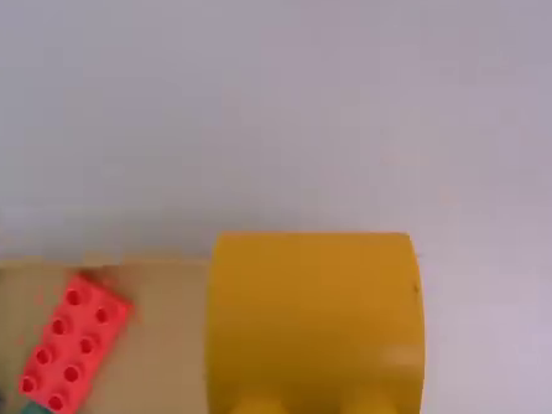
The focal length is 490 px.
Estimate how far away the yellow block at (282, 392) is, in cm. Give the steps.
Physical span ≈ 3.1 cm
Opposite edges: (208, 392), (421, 392)
Span in the image = 421 - 208 = 213 px
Depth = focal length · physical span / span in the image = 490 · 3.1 / 213 = 7.1 cm
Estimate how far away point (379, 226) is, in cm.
22.0
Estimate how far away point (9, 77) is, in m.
0.236
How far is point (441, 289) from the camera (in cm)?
21.9
